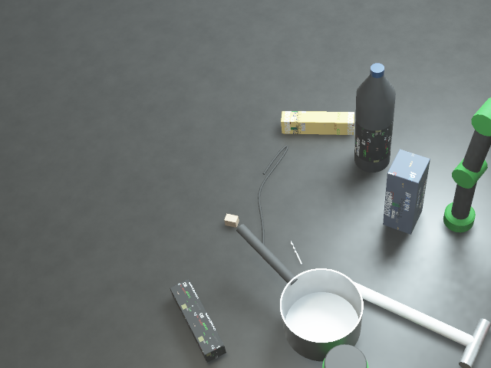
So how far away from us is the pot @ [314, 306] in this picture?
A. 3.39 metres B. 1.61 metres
B.
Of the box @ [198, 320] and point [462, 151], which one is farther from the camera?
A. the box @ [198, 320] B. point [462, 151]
B.
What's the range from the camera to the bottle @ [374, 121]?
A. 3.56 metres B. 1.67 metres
B.
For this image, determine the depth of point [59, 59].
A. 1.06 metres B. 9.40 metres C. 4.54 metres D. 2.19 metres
D.
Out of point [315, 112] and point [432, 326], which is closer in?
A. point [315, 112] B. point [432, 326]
B.
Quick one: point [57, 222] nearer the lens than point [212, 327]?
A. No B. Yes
A.
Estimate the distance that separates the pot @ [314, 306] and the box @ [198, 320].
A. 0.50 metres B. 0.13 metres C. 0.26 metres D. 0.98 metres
C.
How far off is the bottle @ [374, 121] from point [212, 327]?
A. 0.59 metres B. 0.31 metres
A.
